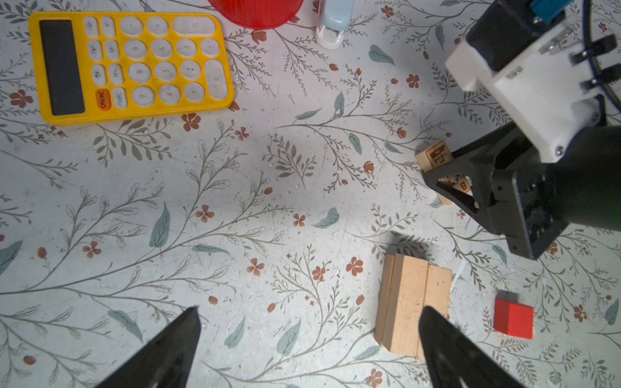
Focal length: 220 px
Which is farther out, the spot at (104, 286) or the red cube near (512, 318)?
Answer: The red cube near (512, 318).
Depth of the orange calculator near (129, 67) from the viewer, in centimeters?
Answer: 18.0 centimeters.
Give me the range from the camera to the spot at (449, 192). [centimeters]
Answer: 21.5 centimeters.
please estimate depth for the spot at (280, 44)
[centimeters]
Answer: 22.5 centimeters.
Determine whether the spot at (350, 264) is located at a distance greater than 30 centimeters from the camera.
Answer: Nope.
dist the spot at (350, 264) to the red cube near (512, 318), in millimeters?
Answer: 174 millimeters.
